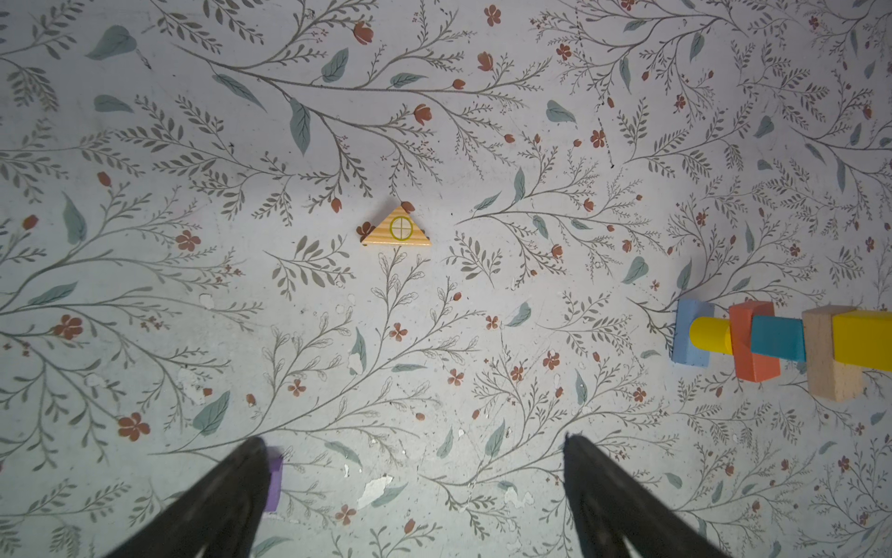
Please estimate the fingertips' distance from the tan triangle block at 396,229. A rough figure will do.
17 cm
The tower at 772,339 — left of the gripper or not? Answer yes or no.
No
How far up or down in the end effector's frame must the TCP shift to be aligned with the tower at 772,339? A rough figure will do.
Down 6 cm
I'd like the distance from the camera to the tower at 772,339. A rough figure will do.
25 cm
